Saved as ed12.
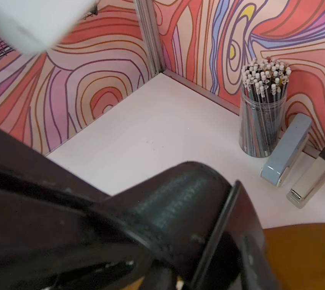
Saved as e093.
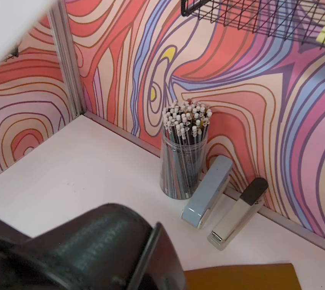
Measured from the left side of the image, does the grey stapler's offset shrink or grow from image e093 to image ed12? grow
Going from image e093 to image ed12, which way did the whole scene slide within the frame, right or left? right
